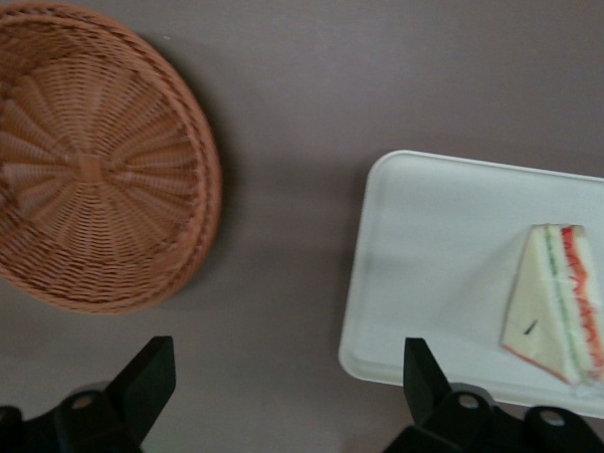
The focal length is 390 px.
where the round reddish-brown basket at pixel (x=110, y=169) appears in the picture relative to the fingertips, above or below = Above.
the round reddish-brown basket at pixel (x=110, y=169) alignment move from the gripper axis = Left: 20 centimeters and up: 6 centimeters.
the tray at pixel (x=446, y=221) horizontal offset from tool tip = Right: 14 centimeters.
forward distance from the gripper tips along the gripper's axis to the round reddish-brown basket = 25 centimeters.
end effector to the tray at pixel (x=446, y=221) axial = 24 centimeters.
